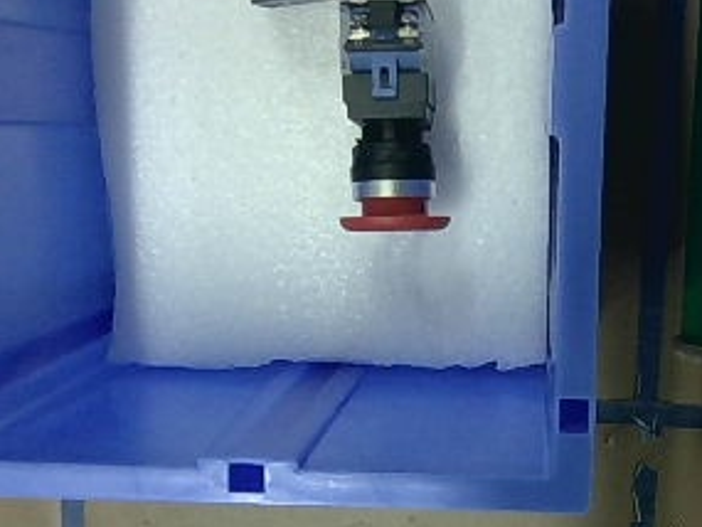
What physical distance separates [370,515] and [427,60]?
198 millimetres

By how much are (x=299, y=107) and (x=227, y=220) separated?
0.164ft

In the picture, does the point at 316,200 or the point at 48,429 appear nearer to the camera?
the point at 48,429

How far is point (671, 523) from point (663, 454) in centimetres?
3.0

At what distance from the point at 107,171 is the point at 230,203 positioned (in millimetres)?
47

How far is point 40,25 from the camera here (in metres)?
0.41

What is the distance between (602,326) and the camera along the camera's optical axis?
45.7 centimetres

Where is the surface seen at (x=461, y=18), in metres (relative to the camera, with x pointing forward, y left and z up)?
(0.419, -0.041, 0.089)

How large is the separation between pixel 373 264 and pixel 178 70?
100 millimetres

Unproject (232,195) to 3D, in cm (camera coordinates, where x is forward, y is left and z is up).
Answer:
(43.8, 4.3, 2.5)

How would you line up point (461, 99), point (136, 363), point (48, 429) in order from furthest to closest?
1. point (136, 363)
2. point (461, 99)
3. point (48, 429)

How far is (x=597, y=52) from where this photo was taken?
309 mm

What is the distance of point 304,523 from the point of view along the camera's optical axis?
489mm

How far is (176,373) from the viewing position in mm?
447

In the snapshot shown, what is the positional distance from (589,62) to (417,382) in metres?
0.16

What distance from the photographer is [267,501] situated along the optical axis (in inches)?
13.40

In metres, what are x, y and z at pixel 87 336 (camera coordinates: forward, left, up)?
(0.442, 0.097, -0.027)

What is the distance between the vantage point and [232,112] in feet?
1.43

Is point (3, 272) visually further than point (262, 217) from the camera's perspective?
No

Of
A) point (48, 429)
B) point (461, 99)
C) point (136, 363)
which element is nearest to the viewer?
point (48, 429)

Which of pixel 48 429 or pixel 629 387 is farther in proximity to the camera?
pixel 629 387

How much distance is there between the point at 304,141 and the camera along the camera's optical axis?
43.3 centimetres

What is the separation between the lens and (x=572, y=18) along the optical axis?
1.017ft
